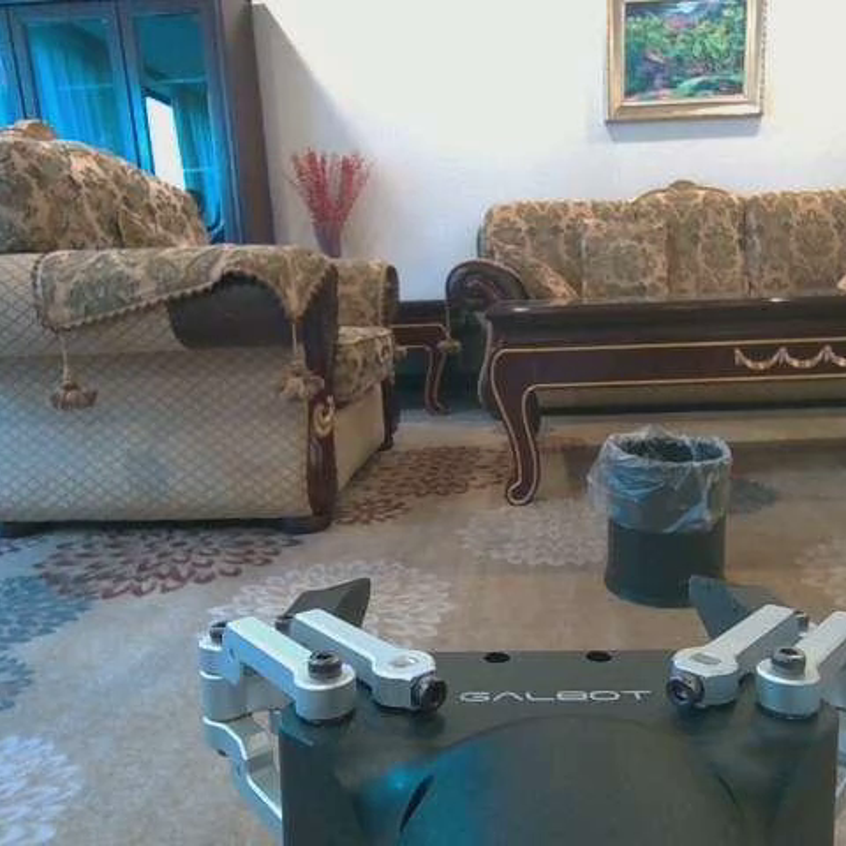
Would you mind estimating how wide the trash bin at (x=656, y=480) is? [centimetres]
Approximately 20.9 centimetres.
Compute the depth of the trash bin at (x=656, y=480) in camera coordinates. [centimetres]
Approximately 118.4 centimetres.
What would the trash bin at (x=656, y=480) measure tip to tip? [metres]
Approximately 0.349 metres.
